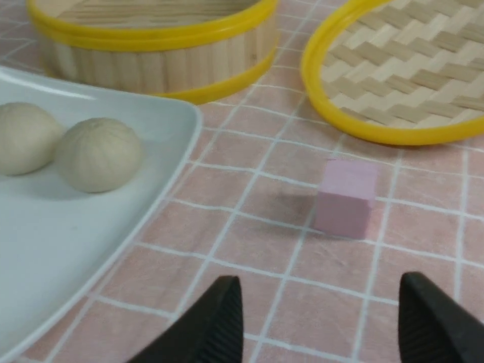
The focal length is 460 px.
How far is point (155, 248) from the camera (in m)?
0.278
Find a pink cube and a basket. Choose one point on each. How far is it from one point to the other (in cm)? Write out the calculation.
Pink cube: pixel (347, 196), depth ≈ 26.9 cm
Basket: pixel (155, 55), depth ≈ 36.0 cm
Difference across the image ≈ 17.9 cm
Depth difference = 36.0 - 26.9 = 9.1 cm
Distance = sqrt(difference across the image^2 + depth difference^2) = sqrt(17.9^2 + 9.1^2) = 20.1 cm
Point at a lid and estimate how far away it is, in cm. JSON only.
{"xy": [438, 133], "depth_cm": 33.8}
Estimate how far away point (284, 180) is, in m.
0.328
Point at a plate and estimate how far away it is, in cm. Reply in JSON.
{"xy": [19, 262], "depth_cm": 26.5}
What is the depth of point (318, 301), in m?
0.254
